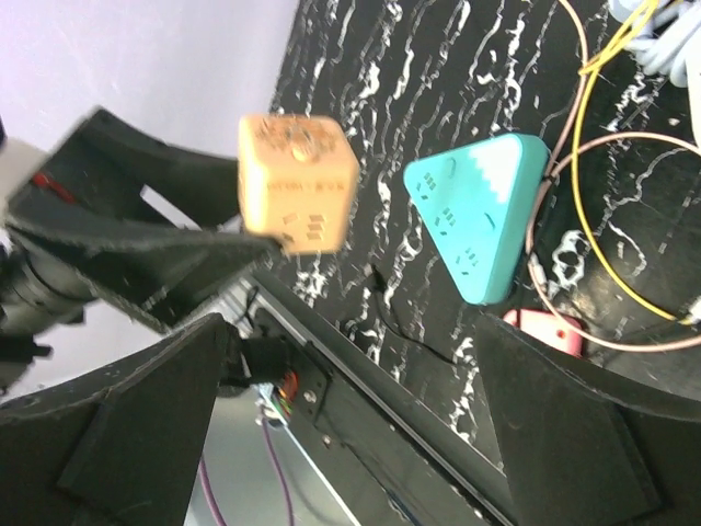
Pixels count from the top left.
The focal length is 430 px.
The off-center distance of the teal strip from the gripper centerline is 3.9 inches to the right.
The along-axis distance from the fingertips to the cube works out to 3.2 inches.
Depth-wise, along the approach, the teal strip lies in front of the fingers by 6.7 inches.
Centering the tool tip on the cube calls for a sideways translation of 1.0 inches to the left.
